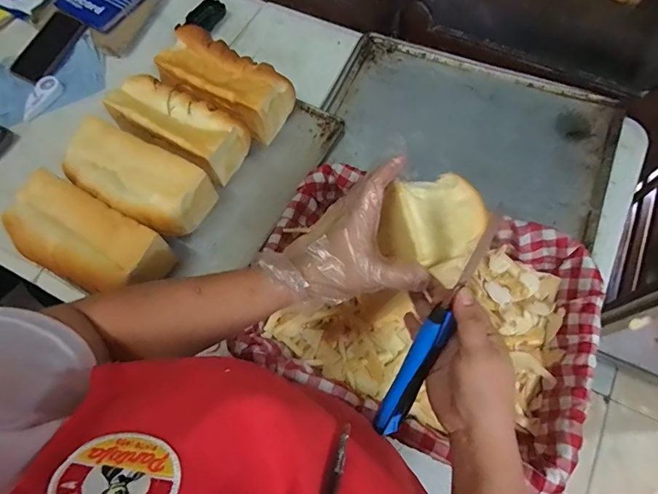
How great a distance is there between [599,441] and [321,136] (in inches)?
44.78

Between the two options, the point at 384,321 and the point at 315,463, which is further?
the point at 384,321

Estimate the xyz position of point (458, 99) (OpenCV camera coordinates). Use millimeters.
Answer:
(227, -259, 739)

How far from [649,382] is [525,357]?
0.98m

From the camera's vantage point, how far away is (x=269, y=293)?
377mm

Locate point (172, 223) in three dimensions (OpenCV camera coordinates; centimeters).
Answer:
(-22.6, -3.4, 60.8)

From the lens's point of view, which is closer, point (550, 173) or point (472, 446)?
point (472, 446)

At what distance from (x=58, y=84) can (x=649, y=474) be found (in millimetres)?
1637

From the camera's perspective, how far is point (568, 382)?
48.2 centimetres

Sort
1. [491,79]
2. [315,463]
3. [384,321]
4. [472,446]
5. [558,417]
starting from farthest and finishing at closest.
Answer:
[491,79] → [384,321] → [558,417] → [472,446] → [315,463]

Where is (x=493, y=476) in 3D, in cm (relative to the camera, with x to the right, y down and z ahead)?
(12.1, 16.8, 30.9)

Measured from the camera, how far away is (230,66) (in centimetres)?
68.2

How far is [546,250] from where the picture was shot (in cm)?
55.4

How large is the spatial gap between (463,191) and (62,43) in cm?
82.8

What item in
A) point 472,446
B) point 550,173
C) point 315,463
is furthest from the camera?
point 550,173

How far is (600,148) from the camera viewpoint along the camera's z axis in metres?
0.66

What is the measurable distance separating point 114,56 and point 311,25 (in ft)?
1.26

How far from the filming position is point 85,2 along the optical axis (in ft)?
2.61

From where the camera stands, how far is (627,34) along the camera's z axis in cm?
75.0

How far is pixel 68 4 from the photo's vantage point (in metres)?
0.79

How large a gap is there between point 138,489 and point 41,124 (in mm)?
782

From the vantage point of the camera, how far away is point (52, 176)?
58.7cm

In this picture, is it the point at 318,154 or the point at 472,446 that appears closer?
the point at 472,446
